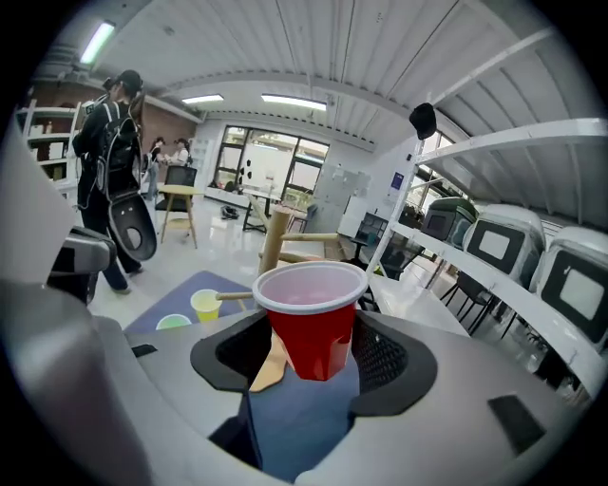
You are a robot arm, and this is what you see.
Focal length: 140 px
* **distance from camera to the red cup near x=313, y=324:** 0.07 m
* **depth at the spot at pixel x=324, y=211:** 3.56 m
* **est. distance the red cup near x=313, y=324 to the spot at pixel x=346, y=187:** 3.68 m
* **farther-by the spot at pixel x=424, y=168 vs the spot at pixel x=300, y=327:** 3.43 m
* **distance camera to the spot at pixel x=341, y=180:** 3.31 m
* **dist the spot at pixel x=199, y=219 to the spot at pixel x=424, y=168:** 6.15 m
* **camera range to the spot at pixel x=199, y=219:** 2.43 m
* **straight-line distance the spot at pixel x=324, y=211 to the spot at pixel x=341, y=180:** 0.86 m
